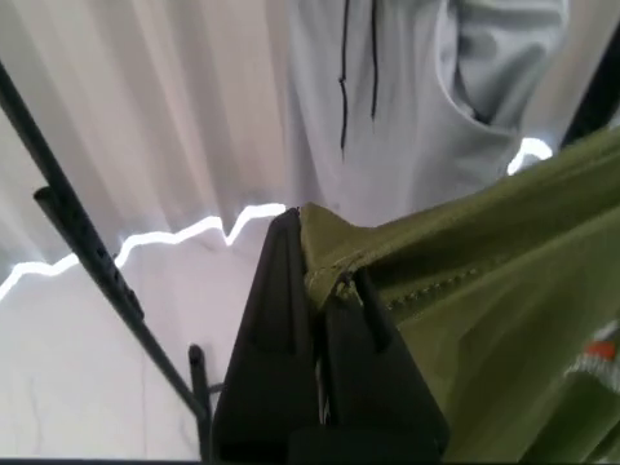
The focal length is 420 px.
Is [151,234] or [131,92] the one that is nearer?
[131,92]

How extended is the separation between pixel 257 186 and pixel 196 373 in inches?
24.19

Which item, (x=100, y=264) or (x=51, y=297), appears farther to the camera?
(x=51, y=297)

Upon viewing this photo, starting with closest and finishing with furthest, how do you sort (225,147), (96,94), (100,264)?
(100,264), (96,94), (225,147)

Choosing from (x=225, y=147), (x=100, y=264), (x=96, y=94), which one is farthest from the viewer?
(x=225, y=147)

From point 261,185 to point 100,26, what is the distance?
653mm

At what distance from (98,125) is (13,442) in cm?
82.5

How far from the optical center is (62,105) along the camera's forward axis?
96.5cm

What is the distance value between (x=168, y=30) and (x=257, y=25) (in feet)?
0.72

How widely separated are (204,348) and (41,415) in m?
0.44

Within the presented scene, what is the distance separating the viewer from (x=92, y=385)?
105.7cm

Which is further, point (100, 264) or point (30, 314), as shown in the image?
point (30, 314)

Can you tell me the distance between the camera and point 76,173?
3.616ft

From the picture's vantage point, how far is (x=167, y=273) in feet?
4.29

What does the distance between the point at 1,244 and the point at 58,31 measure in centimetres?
68.9

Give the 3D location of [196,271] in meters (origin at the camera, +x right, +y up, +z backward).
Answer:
(-0.360, -0.125, -1.307)

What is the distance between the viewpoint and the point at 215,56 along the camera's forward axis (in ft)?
3.42

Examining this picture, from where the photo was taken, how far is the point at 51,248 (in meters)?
1.25

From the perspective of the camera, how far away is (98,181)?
115.3cm

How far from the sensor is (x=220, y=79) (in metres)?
1.09

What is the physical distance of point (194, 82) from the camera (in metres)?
1.06

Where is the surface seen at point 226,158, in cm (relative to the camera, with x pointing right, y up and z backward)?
(-25.3, 22.4, -125.4)

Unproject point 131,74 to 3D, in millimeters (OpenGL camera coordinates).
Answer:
(-437, 387, -985)
